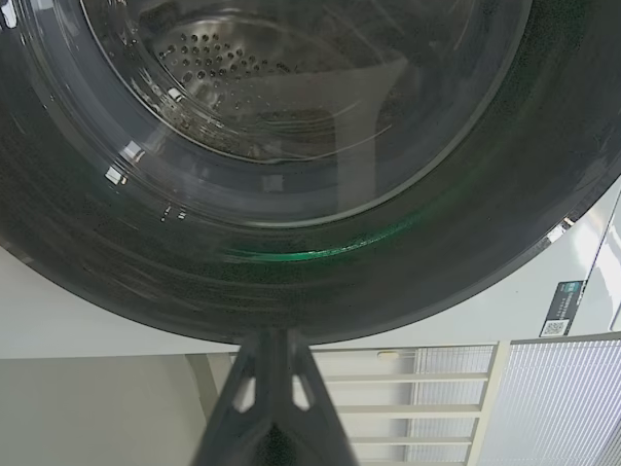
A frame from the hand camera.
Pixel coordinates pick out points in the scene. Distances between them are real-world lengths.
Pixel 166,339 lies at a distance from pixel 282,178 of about 6.7 in.
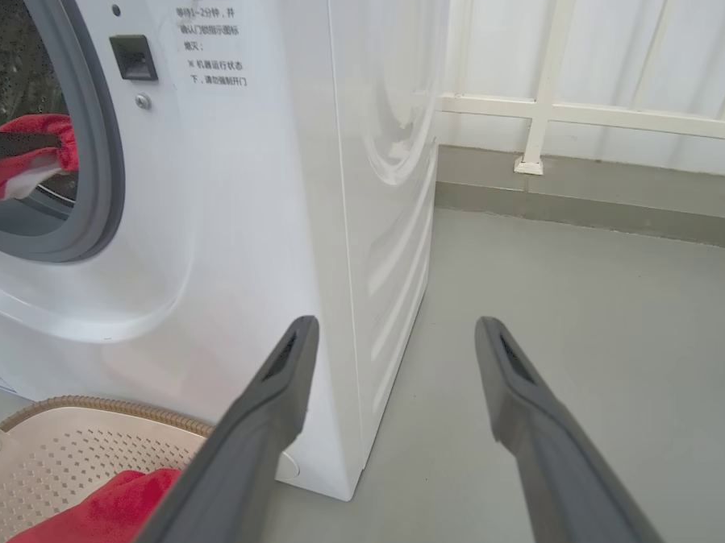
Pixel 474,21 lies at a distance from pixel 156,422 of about 45.7 in.
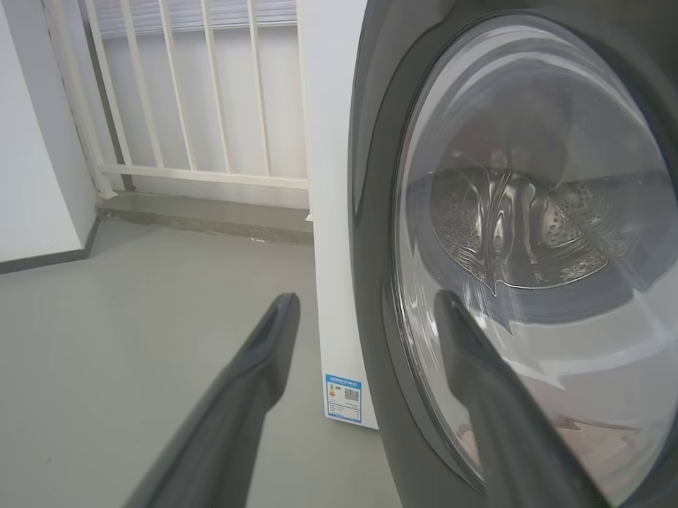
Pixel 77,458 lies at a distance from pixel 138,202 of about 42.5 in.
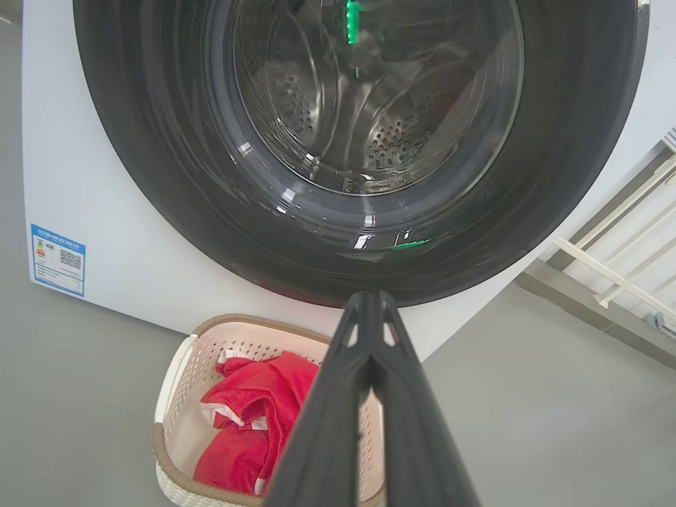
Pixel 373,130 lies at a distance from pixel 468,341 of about 31.1 in.
